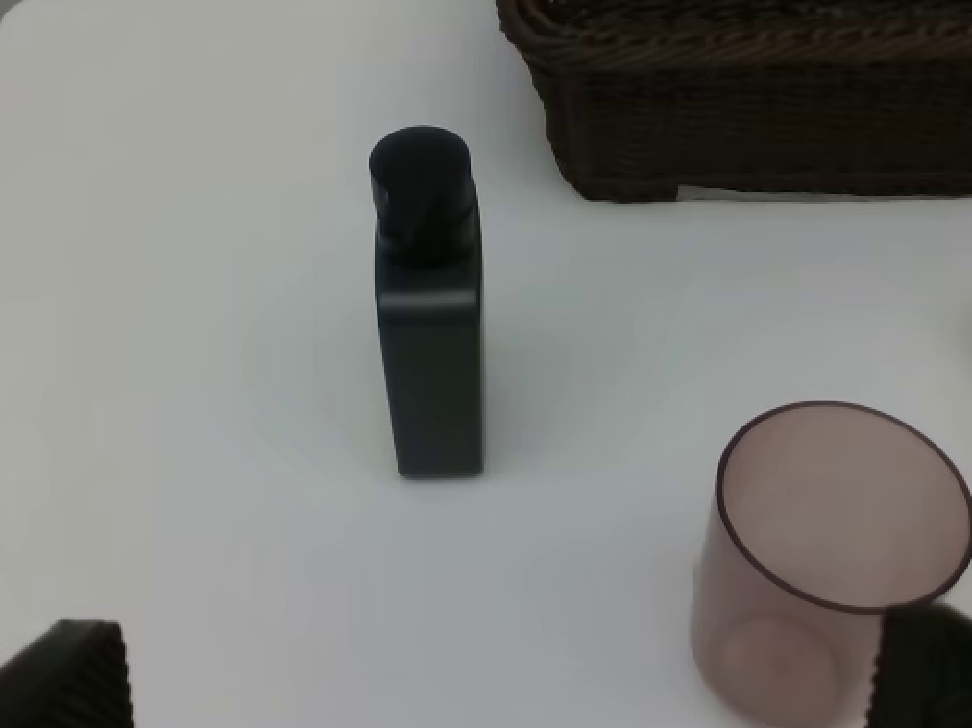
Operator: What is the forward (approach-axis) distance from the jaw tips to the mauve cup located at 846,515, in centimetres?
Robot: 20.2 cm forward.
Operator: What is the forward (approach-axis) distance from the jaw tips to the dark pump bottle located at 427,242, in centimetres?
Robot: 23.3 cm forward.
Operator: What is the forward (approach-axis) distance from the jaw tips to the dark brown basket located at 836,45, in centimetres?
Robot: 35.2 cm forward.
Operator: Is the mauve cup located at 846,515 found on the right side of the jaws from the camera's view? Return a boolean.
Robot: True
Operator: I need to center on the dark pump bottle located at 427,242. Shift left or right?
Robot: Looks like left.
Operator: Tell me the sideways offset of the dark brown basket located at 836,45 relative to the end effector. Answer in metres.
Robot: 0.137 m to the right to line up with the dark brown basket located at 836,45.
